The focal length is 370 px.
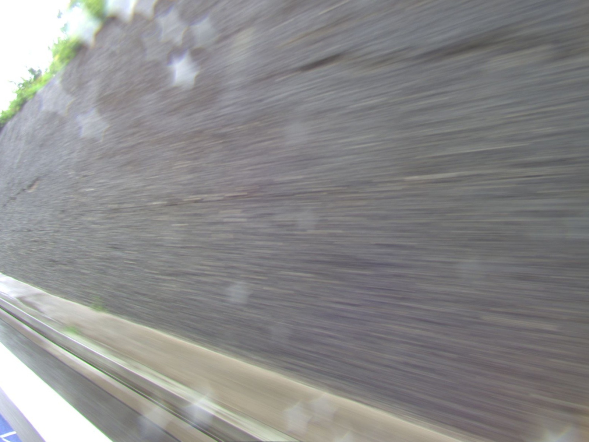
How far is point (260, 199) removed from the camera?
3951 mm

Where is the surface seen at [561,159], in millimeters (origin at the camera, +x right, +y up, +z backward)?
(1632, 367, -2385)

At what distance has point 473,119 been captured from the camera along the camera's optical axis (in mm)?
2780

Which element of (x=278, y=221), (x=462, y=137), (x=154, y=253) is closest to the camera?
(x=462, y=137)

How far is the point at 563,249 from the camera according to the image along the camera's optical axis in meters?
2.26

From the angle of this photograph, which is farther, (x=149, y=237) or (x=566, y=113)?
(x=149, y=237)

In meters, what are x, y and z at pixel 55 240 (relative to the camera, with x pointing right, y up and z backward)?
(-5.10, -0.40, -7.47)

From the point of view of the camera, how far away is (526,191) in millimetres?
2439

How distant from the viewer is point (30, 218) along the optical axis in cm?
927

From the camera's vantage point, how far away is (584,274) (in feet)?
7.05

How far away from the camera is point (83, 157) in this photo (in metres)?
7.65

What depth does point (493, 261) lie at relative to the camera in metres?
2.48

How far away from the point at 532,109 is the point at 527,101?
0.09 m

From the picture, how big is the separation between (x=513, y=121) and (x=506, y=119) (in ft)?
0.14

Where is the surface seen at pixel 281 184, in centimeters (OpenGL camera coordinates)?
(-15, 37, -381)

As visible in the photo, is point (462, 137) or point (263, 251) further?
point (263, 251)

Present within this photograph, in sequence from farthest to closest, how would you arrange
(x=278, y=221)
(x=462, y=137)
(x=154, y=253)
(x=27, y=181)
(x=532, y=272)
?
1. (x=27, y=181)
2. (x=154, y=253)
3. (x=278, y=221)
4. (x=462, y=137)
5. (x=532, y=272)

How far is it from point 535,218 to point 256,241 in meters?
2.36

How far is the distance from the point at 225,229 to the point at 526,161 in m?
2.90

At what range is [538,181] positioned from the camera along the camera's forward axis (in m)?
2.45

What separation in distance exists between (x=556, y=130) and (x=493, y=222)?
26.3 inches

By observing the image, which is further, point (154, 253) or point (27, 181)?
point (27, 181)

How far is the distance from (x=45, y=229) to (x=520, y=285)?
30.0 ft
